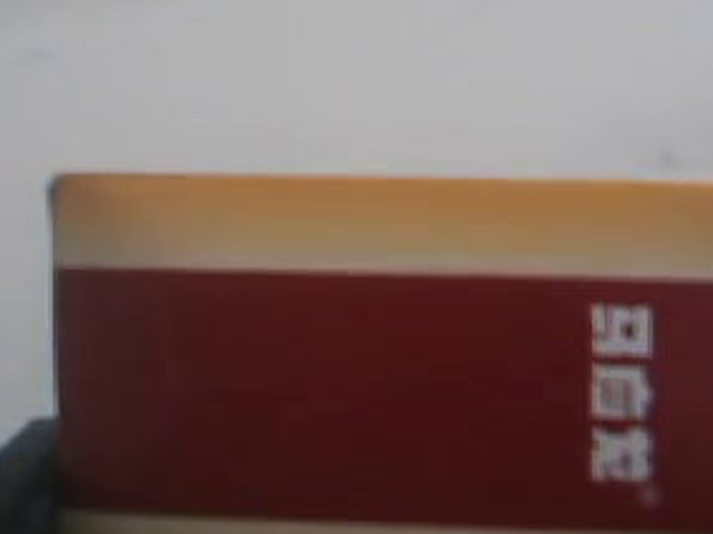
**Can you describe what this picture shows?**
A blurry close-up shows a box-like item with a dark red panel, an orange-to-cream band and pale lettering against a plain light grey surface, with something dark at the lower left edge.

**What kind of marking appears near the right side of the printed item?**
Pale, blurry blocky characters

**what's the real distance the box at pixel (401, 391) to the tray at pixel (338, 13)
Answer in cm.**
12.2 cm

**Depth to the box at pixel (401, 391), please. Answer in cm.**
9.8 cm

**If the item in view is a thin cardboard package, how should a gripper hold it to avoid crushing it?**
Gently, with light, even pressure

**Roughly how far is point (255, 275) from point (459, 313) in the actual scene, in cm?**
1.6 cm

